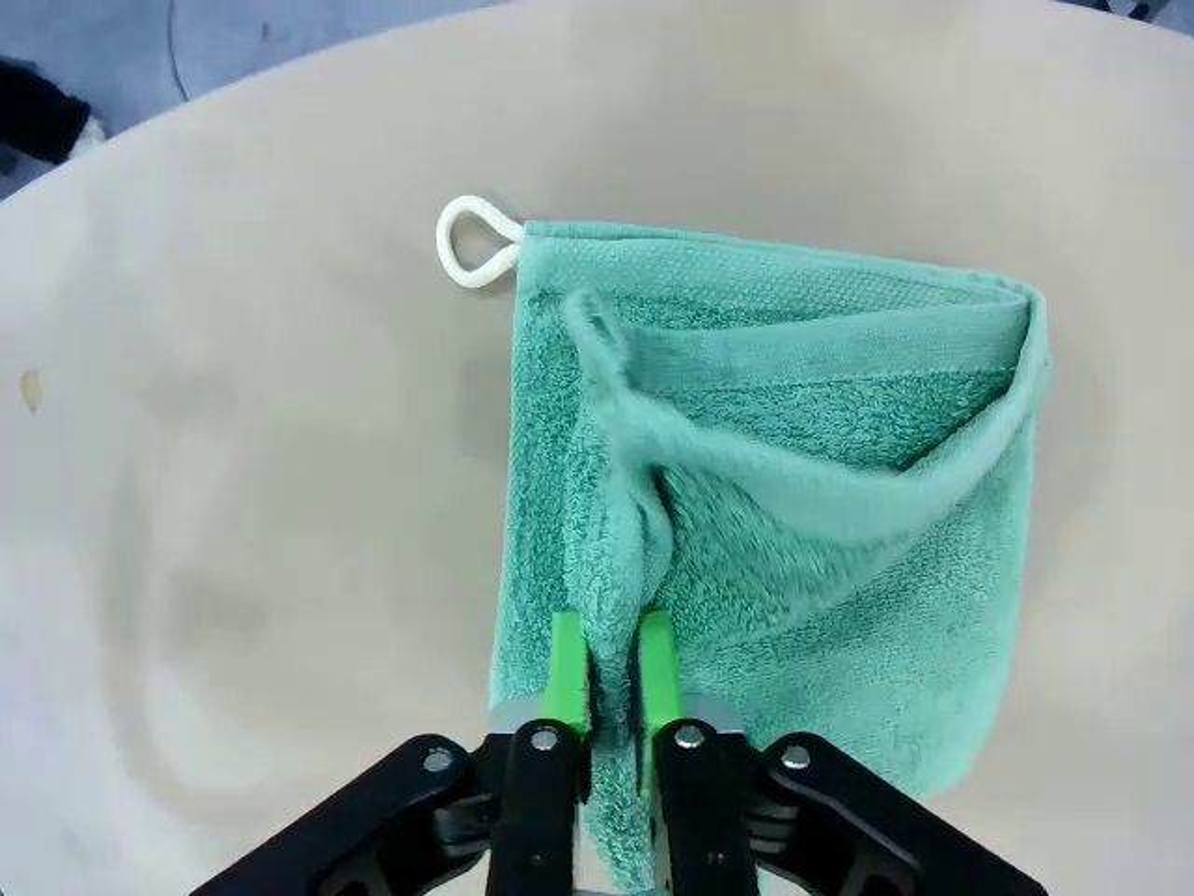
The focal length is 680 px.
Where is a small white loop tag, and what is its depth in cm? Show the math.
Pixel: (474, 206)
Edge pixels: (451, 276), (499, 209)
Span in pixels = sqrt((499 - 451)**2 + (276 - 209)**2) = 82 px
Physical span ~ 2.7 cm
Depth = focal length * physical span / span in pixels = 680 * 2.7 / 82 = 22.4 cm
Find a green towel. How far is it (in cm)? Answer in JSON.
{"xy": [823, 549], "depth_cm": 16.3}
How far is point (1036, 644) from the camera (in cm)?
21.1
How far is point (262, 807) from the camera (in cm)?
25.3
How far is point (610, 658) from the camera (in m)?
0.13
